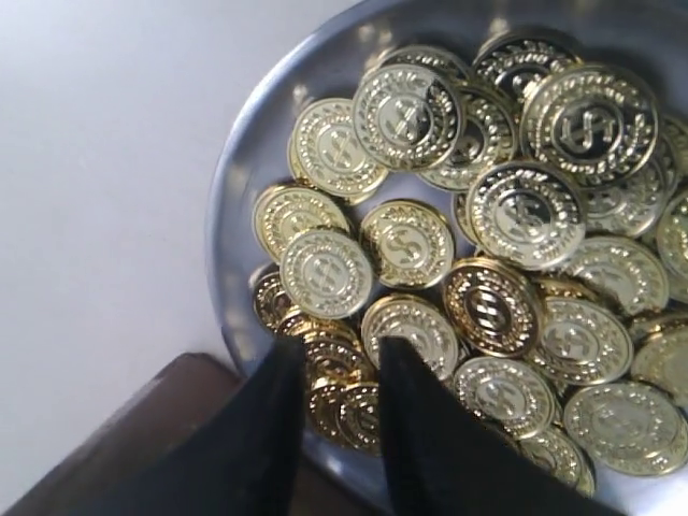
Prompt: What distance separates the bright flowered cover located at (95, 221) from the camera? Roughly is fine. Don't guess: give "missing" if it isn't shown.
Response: missing

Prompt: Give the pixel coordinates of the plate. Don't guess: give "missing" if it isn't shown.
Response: (223, 247)

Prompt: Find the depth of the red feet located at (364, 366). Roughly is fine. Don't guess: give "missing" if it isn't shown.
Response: missing

